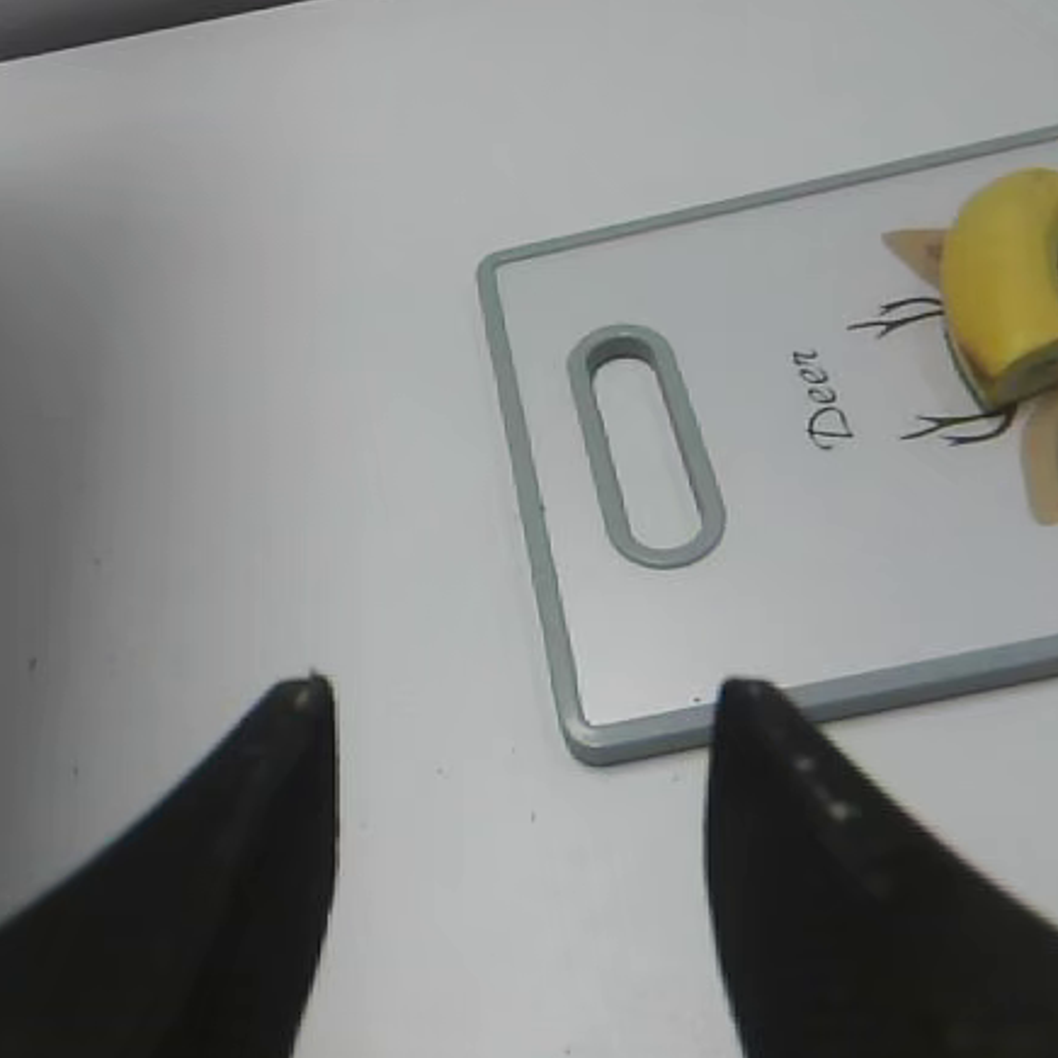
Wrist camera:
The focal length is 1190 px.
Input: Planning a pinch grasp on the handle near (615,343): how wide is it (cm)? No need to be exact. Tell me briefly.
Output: I'd say 4 cm.
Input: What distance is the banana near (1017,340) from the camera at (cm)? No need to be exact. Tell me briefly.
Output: Its depth is about 37 cm.
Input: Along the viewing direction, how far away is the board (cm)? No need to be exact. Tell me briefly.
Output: Depth: 37 cm.
